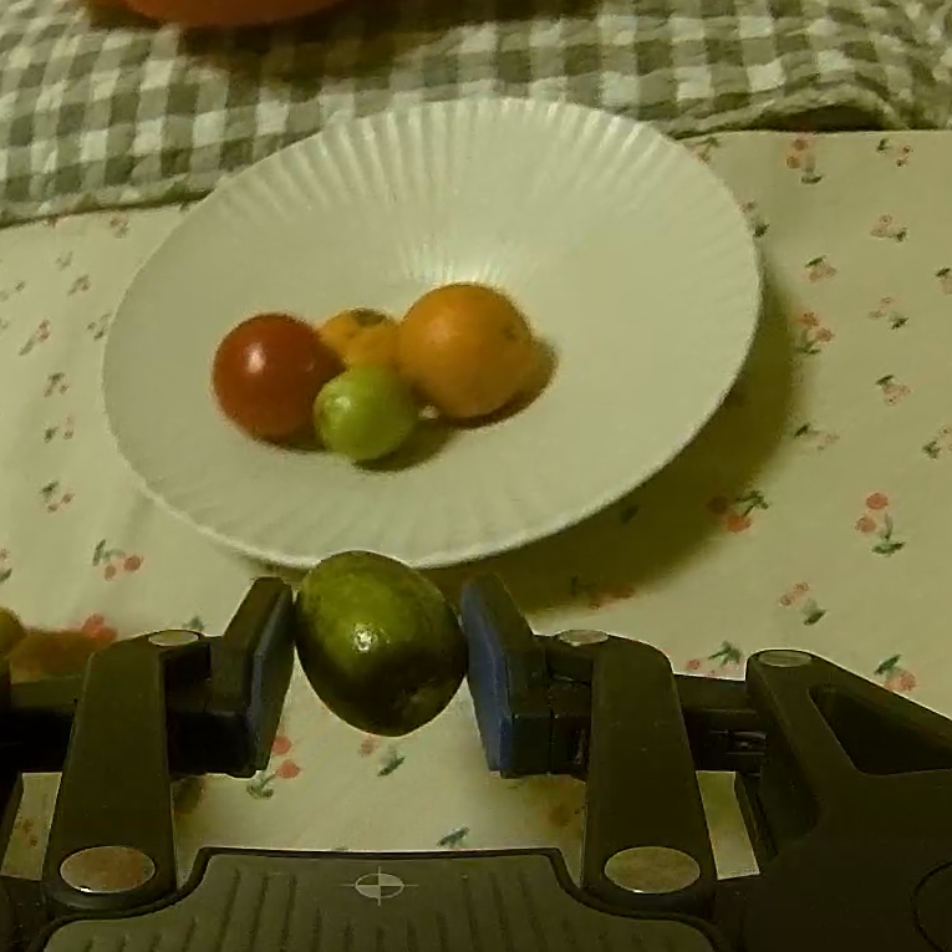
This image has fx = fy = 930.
The width across the red fruit at [273, 360] works out to 1.3 inches.
The range from the camera to the dark green fruit at [377, 630] is 4.9 inches.
In reality, the big orange fruit at [467, 349] is 1.6 inches wide.
